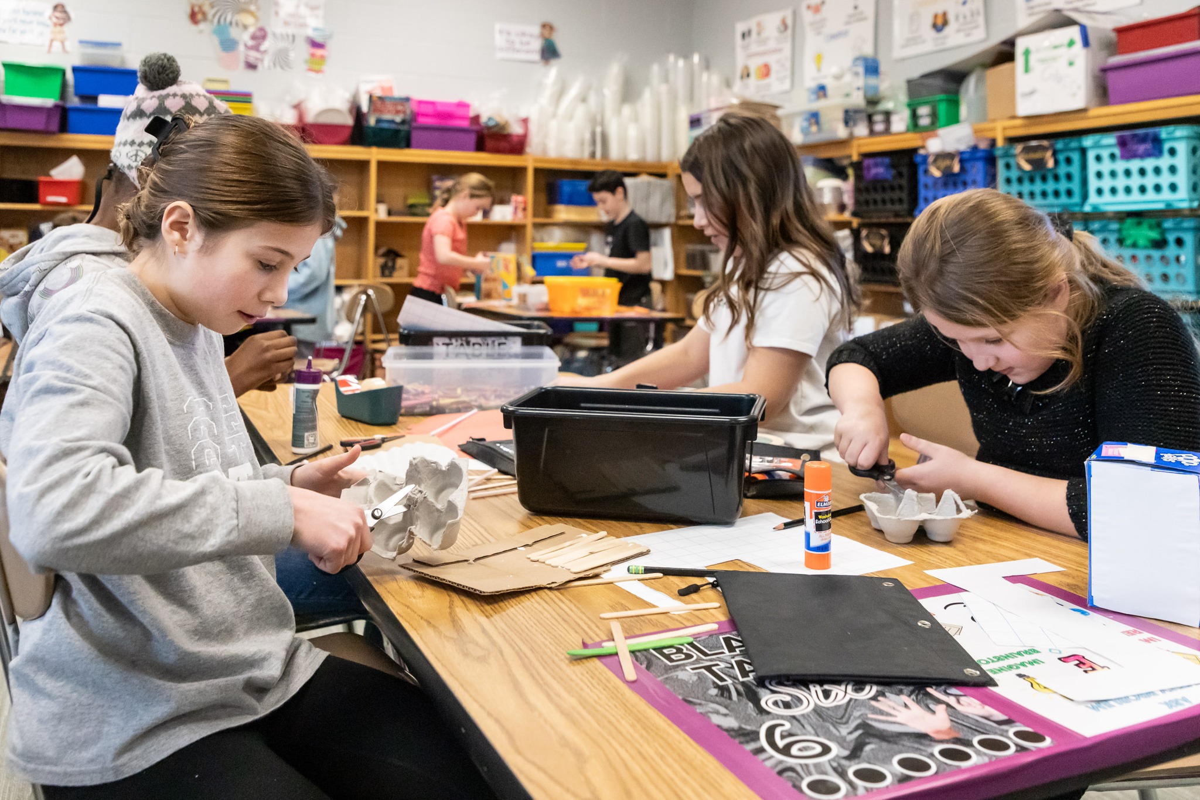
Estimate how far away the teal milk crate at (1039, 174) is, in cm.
358.2
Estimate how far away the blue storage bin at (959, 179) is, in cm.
399.0
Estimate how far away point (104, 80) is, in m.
5.457
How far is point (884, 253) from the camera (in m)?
4.609
